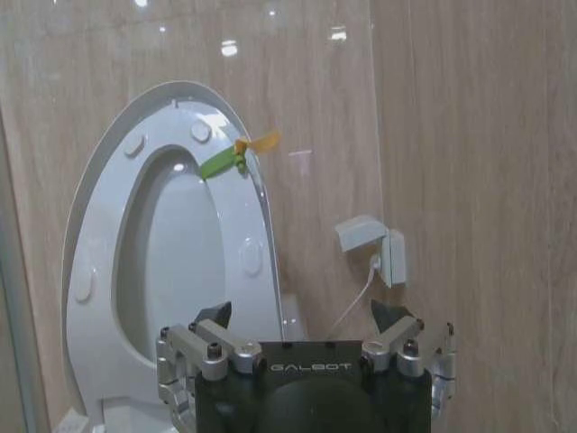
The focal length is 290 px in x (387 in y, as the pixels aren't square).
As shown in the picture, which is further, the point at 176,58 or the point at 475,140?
the point at 176,58

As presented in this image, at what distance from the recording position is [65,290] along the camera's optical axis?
1.695ft

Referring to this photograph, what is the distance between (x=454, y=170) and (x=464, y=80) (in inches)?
4.06

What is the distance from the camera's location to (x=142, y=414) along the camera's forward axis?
1.748 feet

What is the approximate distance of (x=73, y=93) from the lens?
0.83 meters

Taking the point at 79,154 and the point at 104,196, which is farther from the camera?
the point at 79,154

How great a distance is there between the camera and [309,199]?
2.833 ft

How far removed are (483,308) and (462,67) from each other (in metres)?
0.27

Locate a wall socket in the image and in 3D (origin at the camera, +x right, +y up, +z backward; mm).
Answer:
(393, 259), at (259, -75, -735)

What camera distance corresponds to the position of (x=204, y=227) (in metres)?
0.57

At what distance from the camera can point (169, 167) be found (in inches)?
22.72

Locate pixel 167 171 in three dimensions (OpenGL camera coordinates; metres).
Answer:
(-0.245, 0.071, -0.578)

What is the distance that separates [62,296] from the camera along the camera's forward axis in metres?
0.51

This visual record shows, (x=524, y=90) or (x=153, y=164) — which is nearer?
(x=524, y=90)

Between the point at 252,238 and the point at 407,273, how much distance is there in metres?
0.42

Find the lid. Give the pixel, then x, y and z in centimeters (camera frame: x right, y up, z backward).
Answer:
[168,244], at (-24.2, -3.6, -57.4)

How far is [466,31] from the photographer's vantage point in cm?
41.3

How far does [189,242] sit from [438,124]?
0.49m

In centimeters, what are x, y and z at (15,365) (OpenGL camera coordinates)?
(-81.3, -32.5, -85.6)
